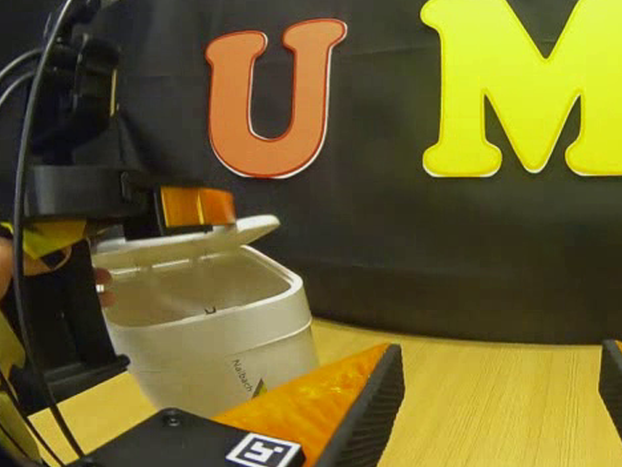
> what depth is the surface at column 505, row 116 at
53.3 cm.
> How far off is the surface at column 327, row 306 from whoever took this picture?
82.4 cm.
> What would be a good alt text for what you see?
A white lidded container stands open on a table near gripper parts, with colorful letters on a black backdrop.
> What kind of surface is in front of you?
A light wood-grain tabletop
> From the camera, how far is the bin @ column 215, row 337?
35.7 cm.
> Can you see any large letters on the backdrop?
Yes, a U and an M
